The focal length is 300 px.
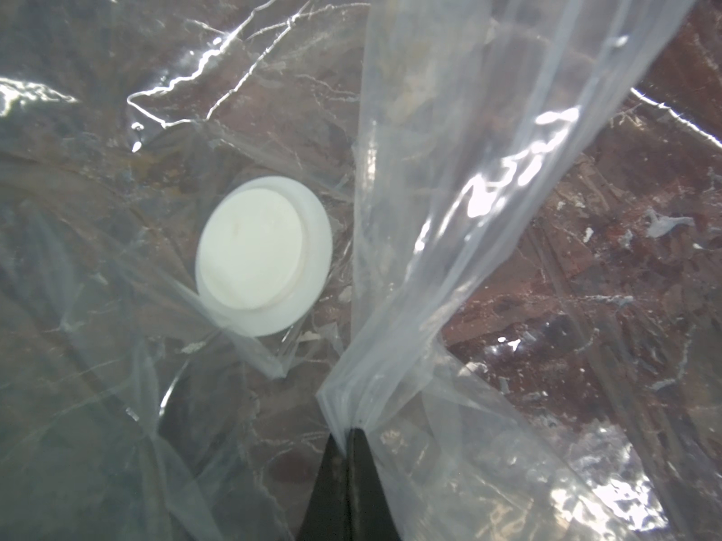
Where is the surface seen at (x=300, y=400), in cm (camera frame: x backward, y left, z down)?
(-12.7, 2.6, 5.1)

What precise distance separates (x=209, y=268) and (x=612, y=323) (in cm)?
18.5

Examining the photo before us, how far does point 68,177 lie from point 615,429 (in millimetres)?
276

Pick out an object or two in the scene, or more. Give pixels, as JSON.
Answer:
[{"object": "white valve", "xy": [262, 255]}]

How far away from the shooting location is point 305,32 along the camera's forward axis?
6.92 inches

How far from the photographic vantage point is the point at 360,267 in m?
0.145

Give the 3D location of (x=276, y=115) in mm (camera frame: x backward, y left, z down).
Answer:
(-161, 46, -79)

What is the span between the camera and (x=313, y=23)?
0.178 m

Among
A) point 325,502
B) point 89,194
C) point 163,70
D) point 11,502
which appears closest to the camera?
point 325,502

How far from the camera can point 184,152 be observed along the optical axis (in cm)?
15.3

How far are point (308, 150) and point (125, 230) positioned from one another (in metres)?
0.097

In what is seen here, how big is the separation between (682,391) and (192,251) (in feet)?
0.739

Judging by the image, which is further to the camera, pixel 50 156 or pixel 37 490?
pixel 50 156

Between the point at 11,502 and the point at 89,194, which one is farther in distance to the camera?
the point at 89,194

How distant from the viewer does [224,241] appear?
139 millimetres

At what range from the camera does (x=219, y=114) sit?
159mm

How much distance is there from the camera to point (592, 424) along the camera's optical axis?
13.2 centimetres

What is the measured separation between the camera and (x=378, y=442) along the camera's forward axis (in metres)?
0.127
